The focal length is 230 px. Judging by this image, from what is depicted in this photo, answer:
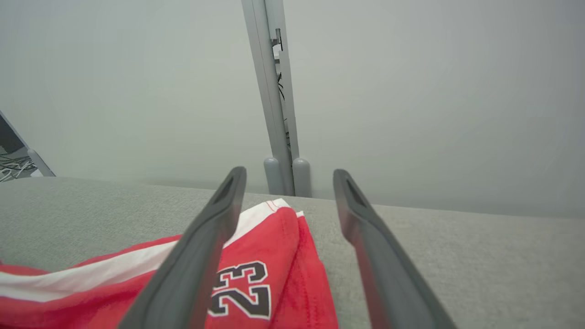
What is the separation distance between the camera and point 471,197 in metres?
0.437

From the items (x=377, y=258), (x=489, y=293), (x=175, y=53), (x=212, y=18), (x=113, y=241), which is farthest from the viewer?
(x=175, y=53)

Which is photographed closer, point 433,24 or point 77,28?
point 433,24

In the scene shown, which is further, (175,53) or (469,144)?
(175,53)

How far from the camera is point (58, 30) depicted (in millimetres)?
446

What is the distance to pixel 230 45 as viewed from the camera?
1.269ft

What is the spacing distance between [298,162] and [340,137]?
0.111 metres

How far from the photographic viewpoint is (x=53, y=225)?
0.780 feet

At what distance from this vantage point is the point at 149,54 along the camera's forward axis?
43.1 centimetres

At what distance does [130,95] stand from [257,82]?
1.029 feet

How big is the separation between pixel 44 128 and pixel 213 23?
2.300ft

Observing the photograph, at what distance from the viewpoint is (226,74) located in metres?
0.420

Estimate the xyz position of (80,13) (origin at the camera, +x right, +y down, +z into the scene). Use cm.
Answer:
(-41.4, -29.3, 41.5)

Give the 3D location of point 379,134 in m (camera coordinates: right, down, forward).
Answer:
(0.165, -0.052, 0.412)

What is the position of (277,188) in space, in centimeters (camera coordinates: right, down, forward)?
(-3.2, 6.5, 54.9)

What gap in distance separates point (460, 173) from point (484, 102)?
139 mm

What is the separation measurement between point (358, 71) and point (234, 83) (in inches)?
8.95

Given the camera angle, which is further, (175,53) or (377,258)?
(175,53)

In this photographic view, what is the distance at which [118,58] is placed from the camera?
0.452 metres

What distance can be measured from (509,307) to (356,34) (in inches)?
13.81

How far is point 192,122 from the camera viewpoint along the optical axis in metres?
0.501

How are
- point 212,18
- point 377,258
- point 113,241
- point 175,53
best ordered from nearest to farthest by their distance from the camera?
point 377,258 < point 113,241 < point 212,18 < point 175,53

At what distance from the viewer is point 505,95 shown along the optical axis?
324mm
